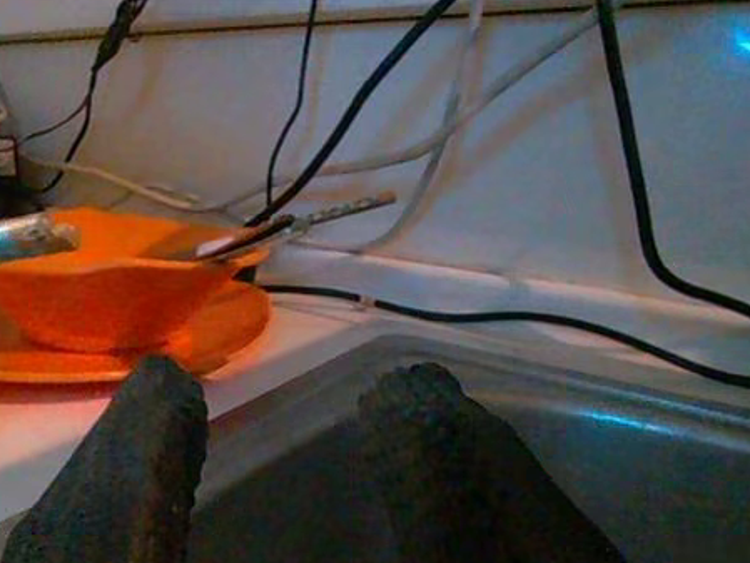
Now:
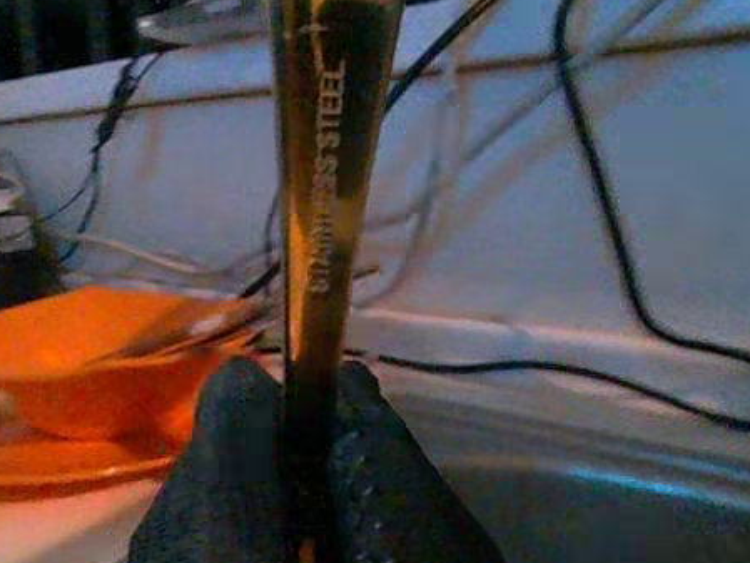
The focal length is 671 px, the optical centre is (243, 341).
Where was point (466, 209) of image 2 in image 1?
[476, 156]
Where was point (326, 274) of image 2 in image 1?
moved
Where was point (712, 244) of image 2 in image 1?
[716, 202]
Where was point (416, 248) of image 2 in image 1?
[421, 193]
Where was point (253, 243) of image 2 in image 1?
[253, 179]
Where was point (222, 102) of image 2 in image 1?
[232, 33]
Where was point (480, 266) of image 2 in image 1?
[483, 215]
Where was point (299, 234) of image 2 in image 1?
moved
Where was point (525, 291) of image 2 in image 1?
[526, 242]
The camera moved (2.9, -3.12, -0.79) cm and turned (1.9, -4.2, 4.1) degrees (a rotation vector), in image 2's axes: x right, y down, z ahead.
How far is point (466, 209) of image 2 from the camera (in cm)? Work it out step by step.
In image 1: (476, 156)
Lens distortion: small
Without the rotation = (476, 156) rotated by (-1.9, 4.2, -4.1) degrees = (517, 157)
Parallax in y = 157 - 209 = -52 px
Pixels from centre = 157 - 341 = -184 px
Depth = (focal length * move down - pixels from centre * move ahead) / parallax = (671 * (-3.12) - (-184) * (-0.79)) / (-52) = (-2093.52 - 145.36) / (-52) = -2238.88 / (-52) = 43.1 cm
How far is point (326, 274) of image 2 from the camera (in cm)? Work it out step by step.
In image 1: it moved, so can't triangulate
Depth: about 6.9 cm
